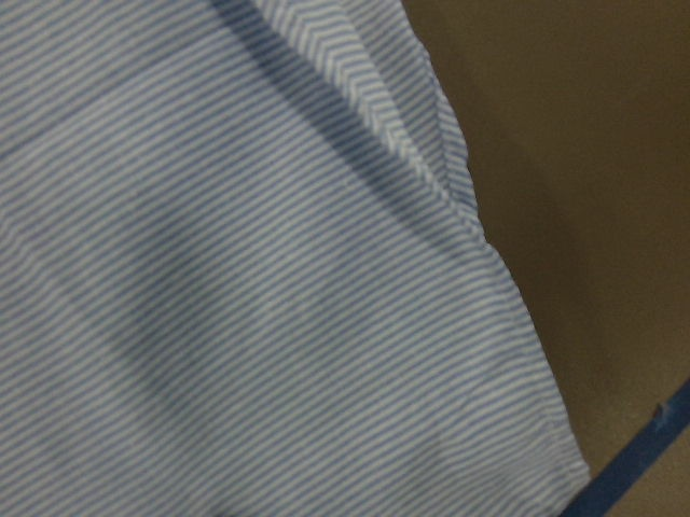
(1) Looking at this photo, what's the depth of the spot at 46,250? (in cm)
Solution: 13.1 centimetres.
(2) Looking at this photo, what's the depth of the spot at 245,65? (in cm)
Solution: 13.9 centimetres.
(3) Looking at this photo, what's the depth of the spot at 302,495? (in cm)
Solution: 13.7 centimetres.
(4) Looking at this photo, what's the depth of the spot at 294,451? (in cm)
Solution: 13.7 centimetres.
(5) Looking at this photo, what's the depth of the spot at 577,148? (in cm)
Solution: 15.1 centimetres.
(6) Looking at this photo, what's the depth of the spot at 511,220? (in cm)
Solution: 14.9 centimetres.
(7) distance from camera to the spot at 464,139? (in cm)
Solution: 14.6 centimetres.
